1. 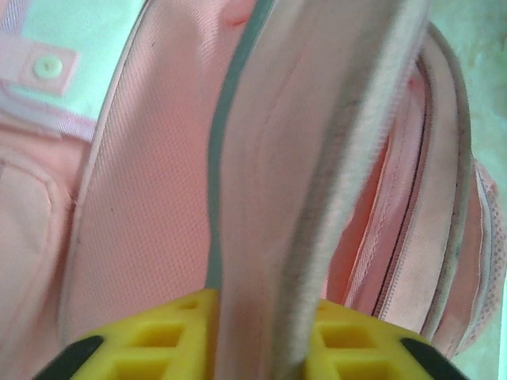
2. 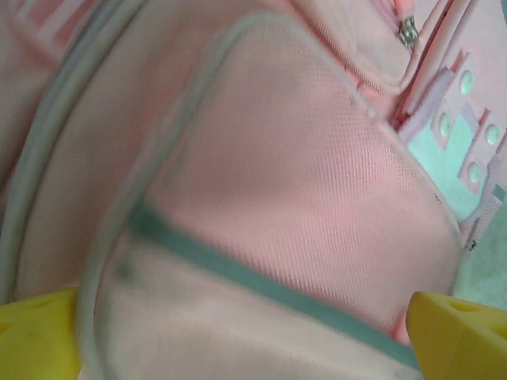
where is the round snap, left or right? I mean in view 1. left
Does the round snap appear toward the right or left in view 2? right
